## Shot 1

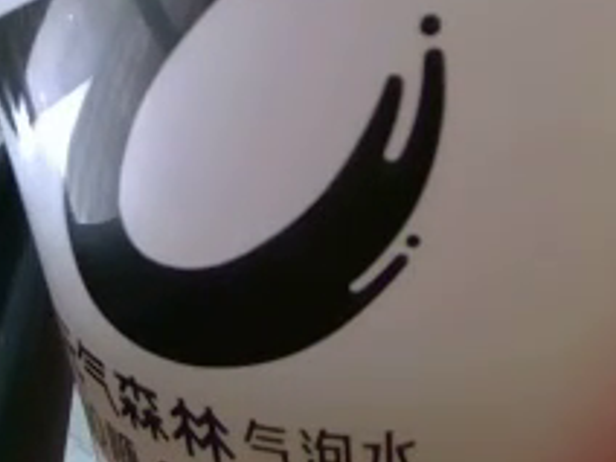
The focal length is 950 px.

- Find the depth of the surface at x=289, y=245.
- 69mm
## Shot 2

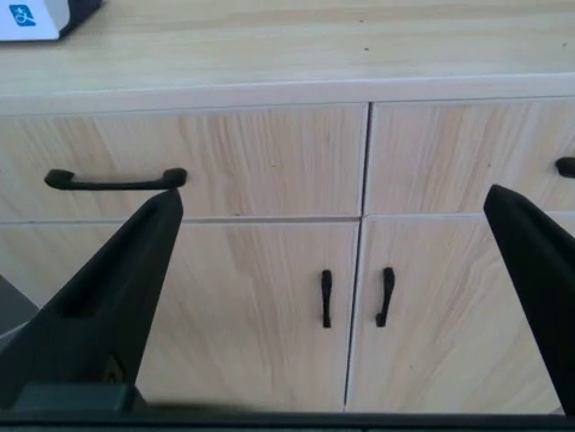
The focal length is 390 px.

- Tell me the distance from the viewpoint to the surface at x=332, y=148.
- 351mm
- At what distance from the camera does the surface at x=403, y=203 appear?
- 415mm
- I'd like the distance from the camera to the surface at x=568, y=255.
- 90mm
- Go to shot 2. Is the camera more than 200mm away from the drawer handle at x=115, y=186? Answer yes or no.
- yes
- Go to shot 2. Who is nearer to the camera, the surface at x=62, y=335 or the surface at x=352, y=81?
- the surface at x=62, y=335
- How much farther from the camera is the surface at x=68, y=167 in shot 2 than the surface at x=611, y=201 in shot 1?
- 310mm
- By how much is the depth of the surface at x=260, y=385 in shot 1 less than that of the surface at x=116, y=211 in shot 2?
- 357mm
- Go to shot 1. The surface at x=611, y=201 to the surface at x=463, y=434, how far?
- 22mm
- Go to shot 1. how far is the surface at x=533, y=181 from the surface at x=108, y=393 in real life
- 42mm
